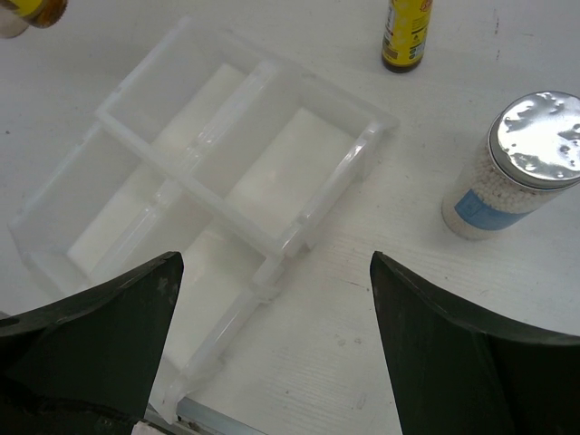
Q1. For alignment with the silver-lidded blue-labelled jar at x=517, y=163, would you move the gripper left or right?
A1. Easy: right.

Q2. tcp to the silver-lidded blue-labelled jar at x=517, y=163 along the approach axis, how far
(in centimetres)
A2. 7.0 cm ahead.

